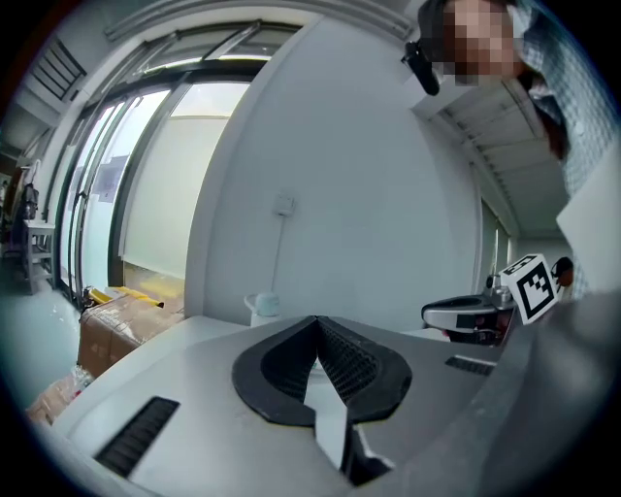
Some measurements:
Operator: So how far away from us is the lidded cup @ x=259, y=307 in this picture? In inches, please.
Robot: I'd say 14 in.
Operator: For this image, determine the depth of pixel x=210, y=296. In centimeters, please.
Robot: It's roughly 53 cm from the lens.
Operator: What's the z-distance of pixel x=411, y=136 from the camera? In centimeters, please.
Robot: The depth is 79 cm.
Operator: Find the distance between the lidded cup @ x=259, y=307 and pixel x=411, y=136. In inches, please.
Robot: About 53 in apart.
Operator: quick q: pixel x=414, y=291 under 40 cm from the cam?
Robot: No.
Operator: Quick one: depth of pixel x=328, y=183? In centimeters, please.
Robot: Looks like 65 cm.
